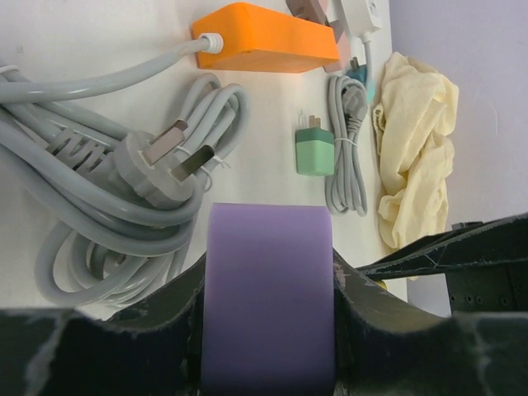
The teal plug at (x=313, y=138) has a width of 4.2 centimeters.
